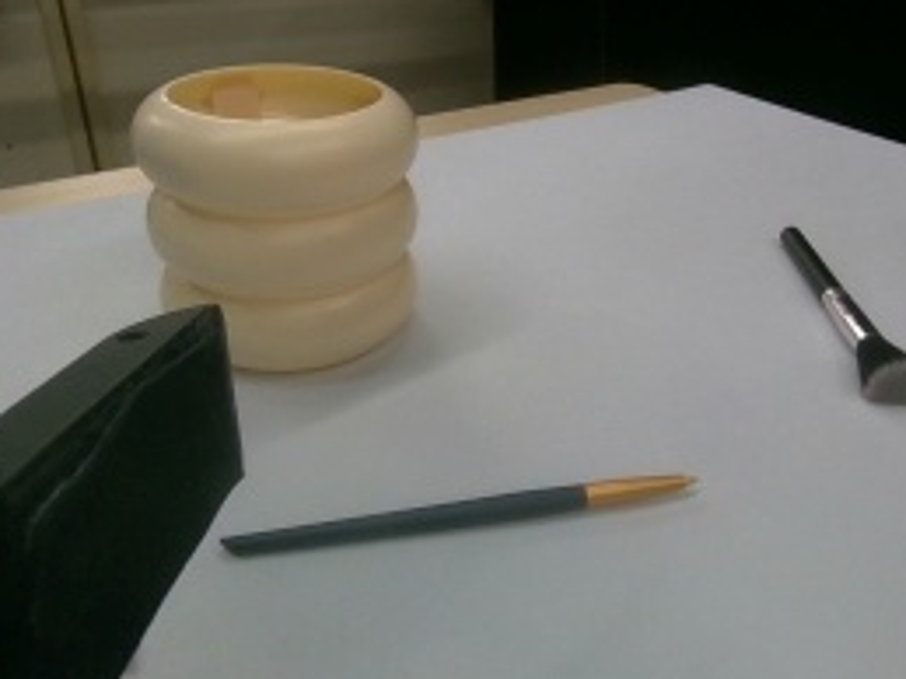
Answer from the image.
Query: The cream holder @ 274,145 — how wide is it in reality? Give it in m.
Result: roughly 0.095 metres
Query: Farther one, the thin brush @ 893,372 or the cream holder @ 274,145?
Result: the thin brush
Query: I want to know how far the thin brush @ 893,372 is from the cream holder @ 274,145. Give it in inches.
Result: roughly 9.7 inches
